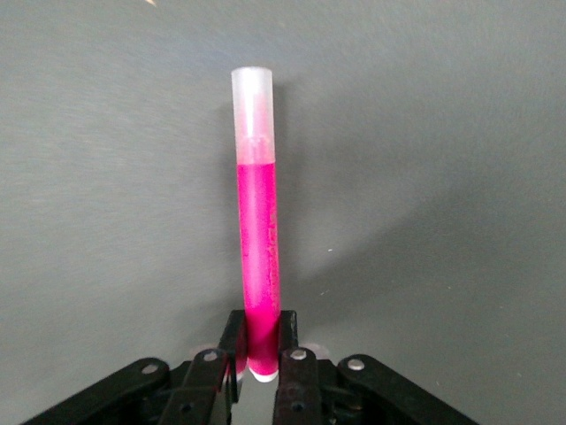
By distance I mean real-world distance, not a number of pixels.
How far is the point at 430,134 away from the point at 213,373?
5.52 inches

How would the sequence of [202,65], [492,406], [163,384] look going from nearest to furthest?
[163,384]
[202,65]
[492,406]

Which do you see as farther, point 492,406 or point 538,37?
point 492,406

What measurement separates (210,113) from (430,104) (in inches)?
4.06

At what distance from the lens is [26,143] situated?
0.152 meters

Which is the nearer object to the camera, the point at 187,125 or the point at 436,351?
the point at 187,125

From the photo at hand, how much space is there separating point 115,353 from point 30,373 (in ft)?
0.145

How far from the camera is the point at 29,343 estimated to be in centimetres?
17.1

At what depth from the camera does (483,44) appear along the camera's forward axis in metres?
0.157

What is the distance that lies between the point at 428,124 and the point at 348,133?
3.9 centimetres

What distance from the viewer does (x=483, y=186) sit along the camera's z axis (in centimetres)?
17.2

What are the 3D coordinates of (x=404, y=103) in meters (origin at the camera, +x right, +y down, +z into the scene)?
(0.056, -0.053, 0.160)

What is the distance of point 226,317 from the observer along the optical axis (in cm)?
17.7

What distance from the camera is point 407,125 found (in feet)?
0.534

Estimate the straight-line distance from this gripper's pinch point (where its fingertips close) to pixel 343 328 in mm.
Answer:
45

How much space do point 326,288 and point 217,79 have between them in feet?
0.373

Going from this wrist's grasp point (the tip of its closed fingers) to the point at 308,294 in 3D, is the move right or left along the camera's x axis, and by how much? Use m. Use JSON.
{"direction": "right", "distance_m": 0.022}

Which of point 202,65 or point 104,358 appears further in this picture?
point 104,358

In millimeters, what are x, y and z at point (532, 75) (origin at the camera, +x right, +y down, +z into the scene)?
(118, -67, 162)

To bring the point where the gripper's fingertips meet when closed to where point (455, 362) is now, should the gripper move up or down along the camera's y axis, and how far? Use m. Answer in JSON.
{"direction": "down", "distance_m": 0.020}

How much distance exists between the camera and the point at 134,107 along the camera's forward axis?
0.500 ft

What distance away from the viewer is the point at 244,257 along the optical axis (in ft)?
0.464

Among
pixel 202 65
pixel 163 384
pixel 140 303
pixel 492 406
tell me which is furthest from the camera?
pixel 492 406

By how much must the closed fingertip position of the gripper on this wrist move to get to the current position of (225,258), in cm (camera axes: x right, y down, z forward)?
(-2.0, -4.1, 0.6)

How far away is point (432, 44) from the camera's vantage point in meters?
0.156

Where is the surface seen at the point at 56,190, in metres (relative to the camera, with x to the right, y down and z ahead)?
(-0.106, -0.012, 0.157)

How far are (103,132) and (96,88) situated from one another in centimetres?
1.9
